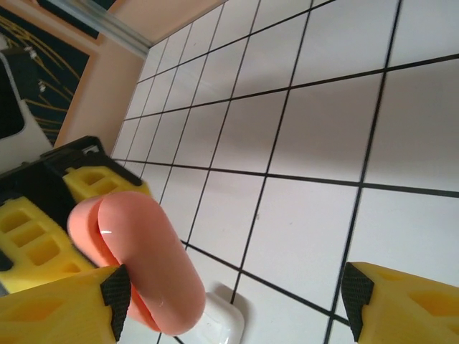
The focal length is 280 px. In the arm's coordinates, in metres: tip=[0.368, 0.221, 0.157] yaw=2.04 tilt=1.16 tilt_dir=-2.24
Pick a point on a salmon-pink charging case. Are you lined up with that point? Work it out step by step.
Salmon-pink charging case: pixel (118, 228)
Where the gripper would land, going straight down: (391, 305)
Gap right in the image ≈ -0.015 m
Gap up in the image ≈ 0.012 m
Image right, in the arm's axes = (cos(yaw), sin(yaw)) = (cos(2.04), sin(2.04)) = (-0.452, 0.892)
Image up, in the arm's axes = (-sin(yaw), cos(yaw)) = (-0.892, -0.452)
Move = gap right × image right + gap up × image up = -0.015 × (-0.452, 0.892) + 0.012 × (-0.892, -0.452) = (-0.004, -0.019) m
Target = tip + move = (0.368, 0.221) + (-0.004, -0.019) = (0.364, 0.202) m
Distance to move = √((-0.004)² + (-0.019)²) = 0.019 m
Lined up (within 0.02 m)? 0.019 < 0.02, so yes
